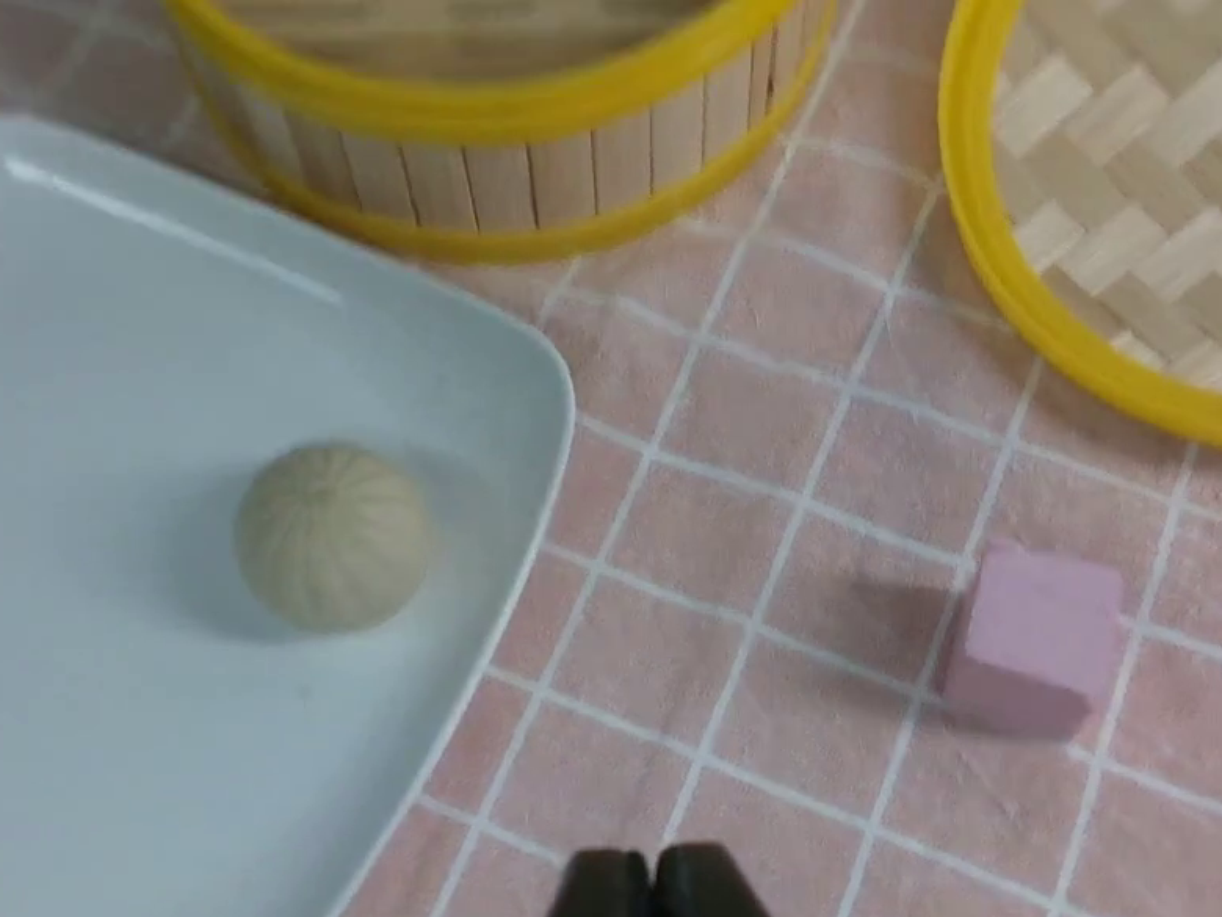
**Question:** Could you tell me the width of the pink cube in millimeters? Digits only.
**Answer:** 39

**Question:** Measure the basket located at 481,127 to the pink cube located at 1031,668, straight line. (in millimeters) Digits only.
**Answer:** 211

